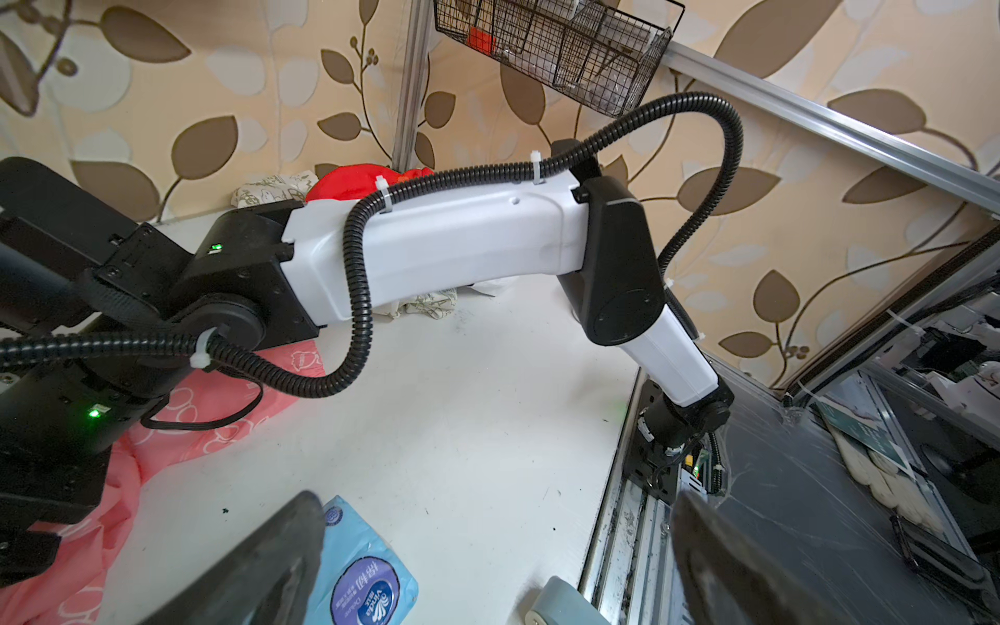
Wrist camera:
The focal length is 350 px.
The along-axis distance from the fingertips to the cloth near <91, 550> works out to 82mm.
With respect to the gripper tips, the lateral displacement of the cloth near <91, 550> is 268mm to the left.
